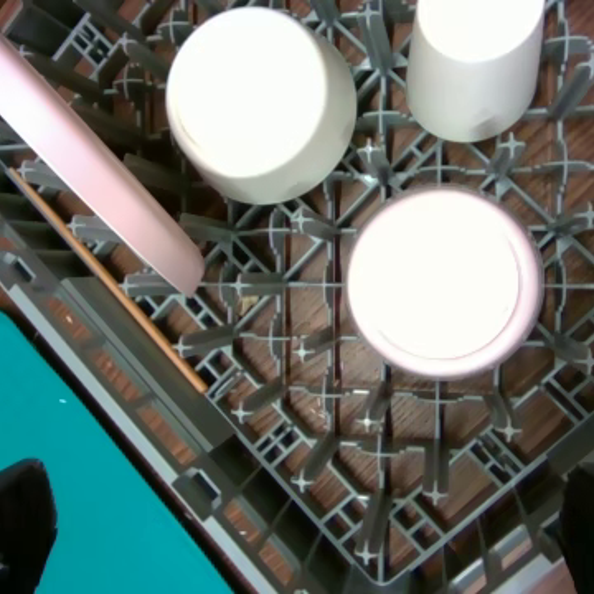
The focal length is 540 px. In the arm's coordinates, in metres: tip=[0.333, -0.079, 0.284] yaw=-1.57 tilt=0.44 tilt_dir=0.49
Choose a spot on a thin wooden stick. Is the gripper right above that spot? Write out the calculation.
Thin wooden stick: at (58, 225)
Going straight down, the gripper lands at: (387, 344)
Gap right in the image ~ -0.263 m
Gap up in the image ~ 0.076 m
Image right, in the arm's axes = (cos(yaw), sin(yaw)) = (cos(-1.57), sin(-1.57)) = (0.001, -1.000)
Image up, in the arm's axes = (-sin(yaw), cos(yaw)) = (1.000, 0.001)
Move = gap right * image right + gap up * image up = -0.263 * (0.001, -1.000) + 0.076 * (1.000, 0.001) = (0.076, 0.263) m
New position = tip + move = (0.333, -0.079) + (0.076, 0.263) = (0.409, 0.184) m
Length of the move = sqrt(0.076**2 + 0.263**2) = 0.274 m
Lined up (within 0.02 m)? 0.274 >= 0.02, so no
